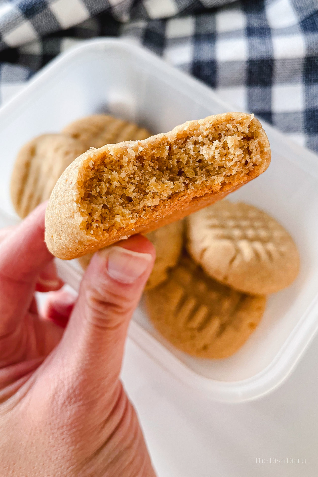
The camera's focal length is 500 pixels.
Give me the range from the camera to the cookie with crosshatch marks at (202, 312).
Roughly 24.4 cm.
